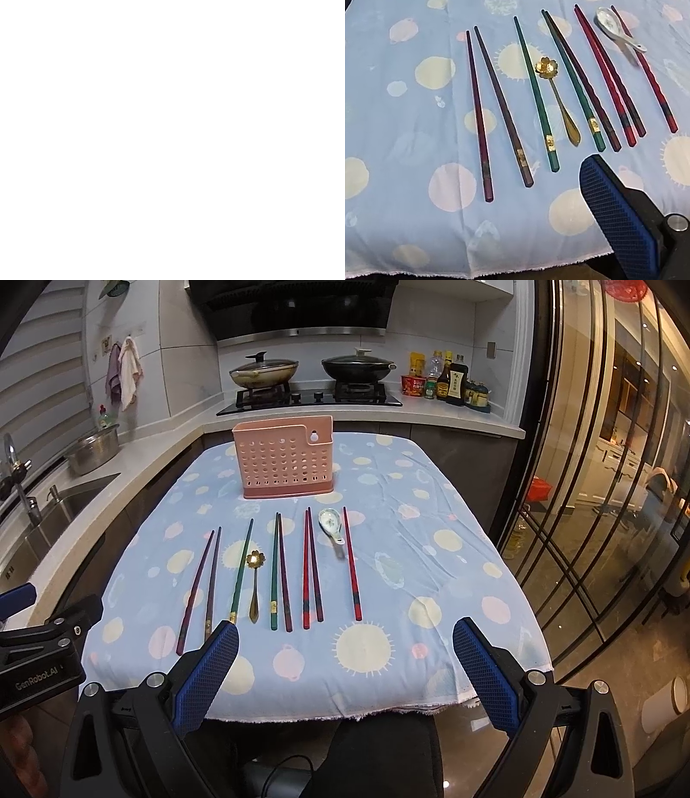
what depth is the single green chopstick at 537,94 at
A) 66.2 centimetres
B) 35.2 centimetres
B
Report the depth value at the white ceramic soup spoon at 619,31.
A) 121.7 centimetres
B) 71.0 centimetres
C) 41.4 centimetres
C
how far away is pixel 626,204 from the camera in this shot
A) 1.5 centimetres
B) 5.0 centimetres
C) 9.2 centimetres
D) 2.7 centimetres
C
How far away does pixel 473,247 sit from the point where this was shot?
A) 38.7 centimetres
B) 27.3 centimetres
B
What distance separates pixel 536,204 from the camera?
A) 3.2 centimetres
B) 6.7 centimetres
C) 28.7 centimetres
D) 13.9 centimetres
C
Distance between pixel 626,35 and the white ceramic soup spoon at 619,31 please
1.5 centimetres
